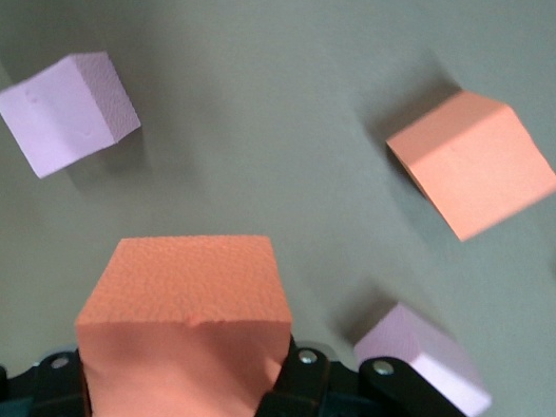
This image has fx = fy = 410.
The horizontal direction the orange block at (184, 320) must move in the image to reach the pink block at (72, 111) is left.
Vertical direction of the orange block at (184, 320) from the pink block at (72, 111) in the frame: down
toward the pink block at (72, 111), the camera-relative depth direction for the orange block at (184, 320): farther
